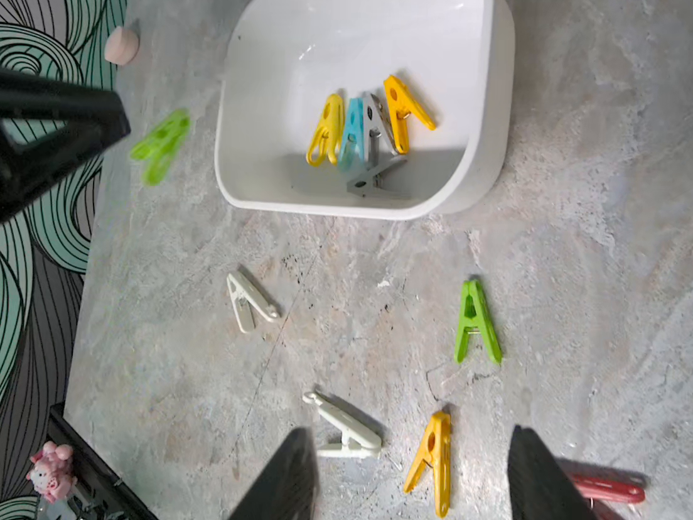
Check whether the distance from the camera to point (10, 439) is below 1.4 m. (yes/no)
yes

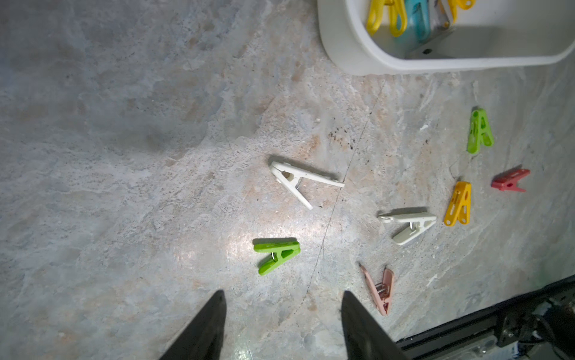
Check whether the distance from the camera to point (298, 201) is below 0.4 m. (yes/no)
yes

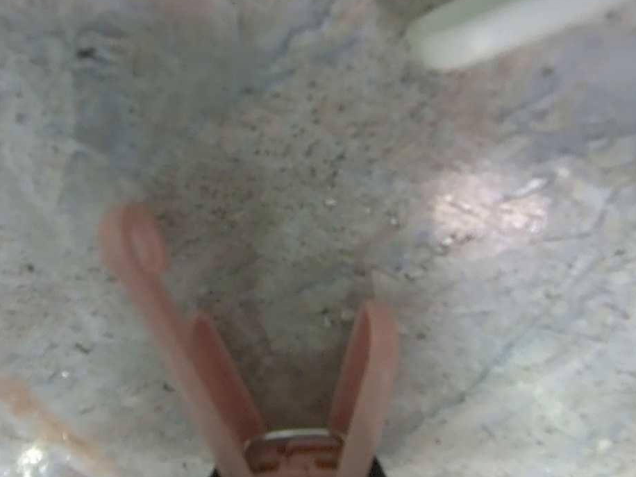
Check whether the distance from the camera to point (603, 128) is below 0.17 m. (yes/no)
yes

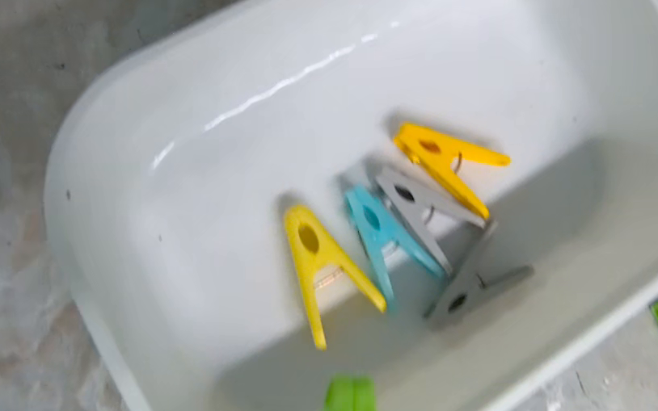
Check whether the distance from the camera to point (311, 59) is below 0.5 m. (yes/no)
yes

